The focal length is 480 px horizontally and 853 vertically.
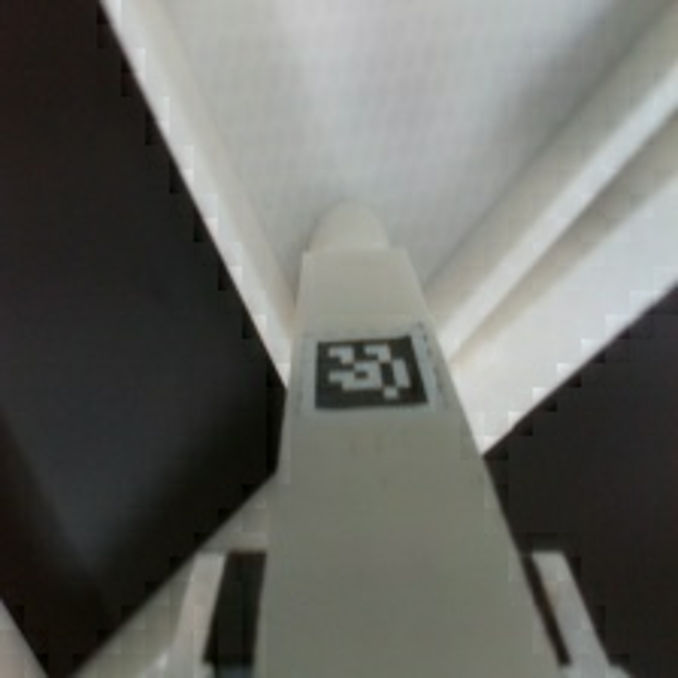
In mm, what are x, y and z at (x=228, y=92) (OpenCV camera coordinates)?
(-39, -46, 162)

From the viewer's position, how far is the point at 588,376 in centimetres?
19.5

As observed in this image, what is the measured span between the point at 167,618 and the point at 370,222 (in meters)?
0.12

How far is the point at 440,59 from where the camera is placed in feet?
0.54

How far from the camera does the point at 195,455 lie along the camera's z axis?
19.4 centimetres

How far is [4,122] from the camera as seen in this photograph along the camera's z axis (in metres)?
0.16

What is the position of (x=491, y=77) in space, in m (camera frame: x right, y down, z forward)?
(0.051, -0.050, 0.166)

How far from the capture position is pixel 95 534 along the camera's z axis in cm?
19.9

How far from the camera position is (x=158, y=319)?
0.18m

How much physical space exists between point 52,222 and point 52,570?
8.6cm

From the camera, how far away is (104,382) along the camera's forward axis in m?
0.18

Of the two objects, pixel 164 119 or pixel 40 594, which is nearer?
pixel 164 119

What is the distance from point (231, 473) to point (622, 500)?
0.17 metres

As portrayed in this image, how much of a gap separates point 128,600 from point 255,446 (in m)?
0.07

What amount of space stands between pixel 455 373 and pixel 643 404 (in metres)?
0.10

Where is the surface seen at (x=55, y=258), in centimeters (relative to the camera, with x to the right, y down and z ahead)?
(-10.4, -1.5, 17.4)

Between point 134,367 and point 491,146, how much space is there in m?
0.14

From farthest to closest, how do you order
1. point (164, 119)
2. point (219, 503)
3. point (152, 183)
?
point (219, 503)
point (152, 183)
point (164, 119)

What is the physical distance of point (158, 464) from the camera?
0.636 feet

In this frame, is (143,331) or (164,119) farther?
(143,331)

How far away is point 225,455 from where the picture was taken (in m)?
0.20

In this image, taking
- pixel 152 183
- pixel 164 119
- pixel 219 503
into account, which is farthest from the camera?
pixel 219 503
